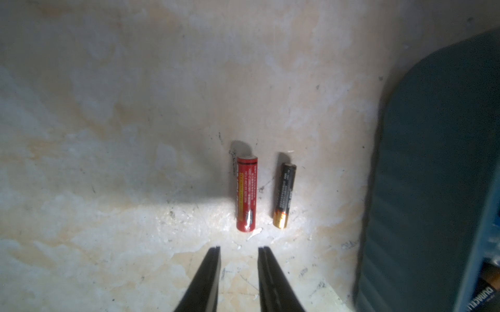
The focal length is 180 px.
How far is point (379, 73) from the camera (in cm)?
11.6
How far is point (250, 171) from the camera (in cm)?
10.8
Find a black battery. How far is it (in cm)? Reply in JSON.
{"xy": [283, 196], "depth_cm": 11.7}
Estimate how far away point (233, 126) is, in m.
0.11
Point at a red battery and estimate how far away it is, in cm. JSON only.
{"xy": [247, 194], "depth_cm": 11.1}
